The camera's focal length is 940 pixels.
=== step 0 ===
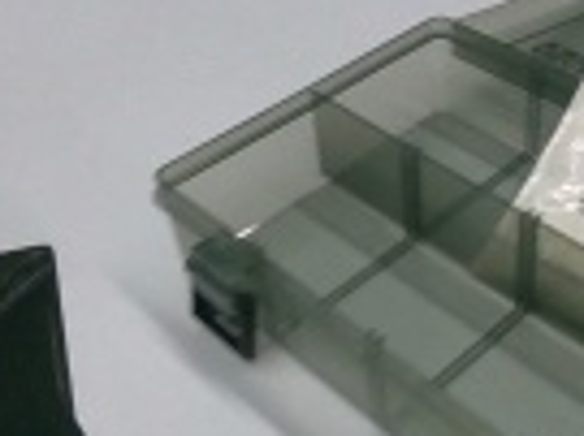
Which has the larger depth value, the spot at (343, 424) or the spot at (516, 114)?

The spot at (516, 114)

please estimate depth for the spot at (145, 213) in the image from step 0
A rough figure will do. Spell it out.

Thirty-five centimetres

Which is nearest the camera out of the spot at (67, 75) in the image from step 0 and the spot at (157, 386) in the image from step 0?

The spot at (157, 386) in the image from step 0

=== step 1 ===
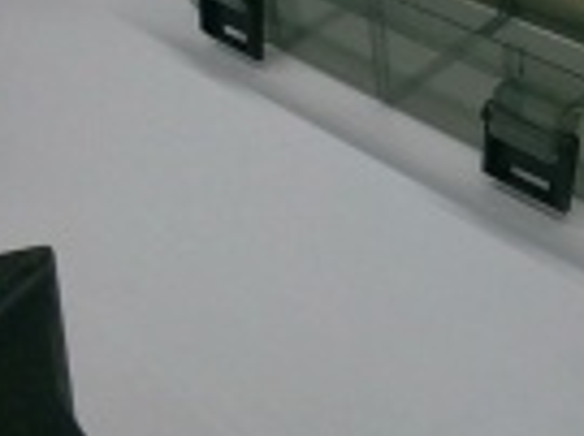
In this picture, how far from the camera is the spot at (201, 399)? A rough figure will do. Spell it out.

Twenty-two centimetres

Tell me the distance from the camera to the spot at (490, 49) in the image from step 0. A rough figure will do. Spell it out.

Thirty-four centimetres

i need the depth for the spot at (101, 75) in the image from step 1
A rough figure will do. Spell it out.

Thirty-two centimetres

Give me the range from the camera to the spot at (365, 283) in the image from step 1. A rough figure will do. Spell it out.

Twenty-four centimetres

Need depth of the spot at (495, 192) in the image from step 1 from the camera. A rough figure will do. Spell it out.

Twenty-five centimetres

